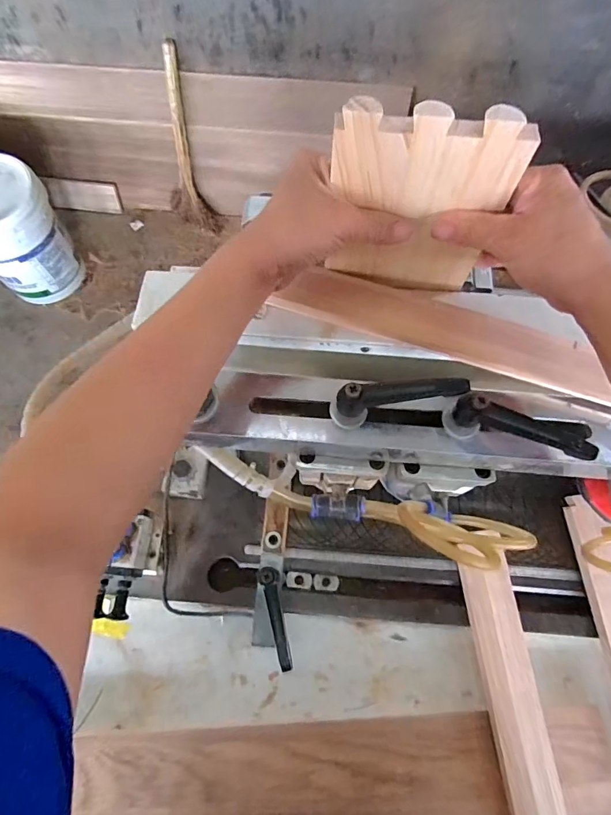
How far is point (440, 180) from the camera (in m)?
0.30
